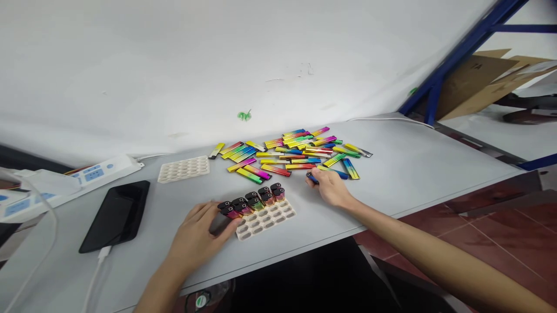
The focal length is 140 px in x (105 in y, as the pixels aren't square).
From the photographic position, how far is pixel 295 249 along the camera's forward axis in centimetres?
24.3

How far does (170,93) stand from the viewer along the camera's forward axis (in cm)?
31.4

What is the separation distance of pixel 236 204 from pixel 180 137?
0.321m

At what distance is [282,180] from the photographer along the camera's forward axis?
34.5 centimetres

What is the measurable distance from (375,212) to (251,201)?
216mm

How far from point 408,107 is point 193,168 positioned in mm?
833

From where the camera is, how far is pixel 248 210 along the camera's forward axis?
0.275 meters

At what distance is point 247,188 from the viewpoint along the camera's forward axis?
12.90 inches

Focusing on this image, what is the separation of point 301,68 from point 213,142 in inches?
13.95

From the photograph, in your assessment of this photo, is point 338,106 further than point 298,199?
Yes

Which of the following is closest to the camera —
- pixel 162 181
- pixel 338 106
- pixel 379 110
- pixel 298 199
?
pixel 298 199

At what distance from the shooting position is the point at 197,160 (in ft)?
1.268

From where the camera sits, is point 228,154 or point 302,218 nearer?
point 302,218

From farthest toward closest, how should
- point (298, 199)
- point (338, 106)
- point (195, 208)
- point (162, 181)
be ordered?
point (338, 106) → point (162, 181) → point (298, 199) → point (195, 208)

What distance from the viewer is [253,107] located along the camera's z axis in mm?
375

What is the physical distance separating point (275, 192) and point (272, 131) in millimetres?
295

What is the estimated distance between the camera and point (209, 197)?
0.317m

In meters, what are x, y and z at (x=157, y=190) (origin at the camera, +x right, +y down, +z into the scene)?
(-0.300, 0.106, 0.336)

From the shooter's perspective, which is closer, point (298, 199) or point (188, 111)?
point (298, 199)

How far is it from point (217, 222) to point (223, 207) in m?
0.095

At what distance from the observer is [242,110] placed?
1.224 feet

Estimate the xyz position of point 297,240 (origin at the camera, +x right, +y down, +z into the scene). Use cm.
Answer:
(2.8, 19.9, 24.9)

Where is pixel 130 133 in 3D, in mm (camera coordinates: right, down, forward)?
(-392, -81, 362)
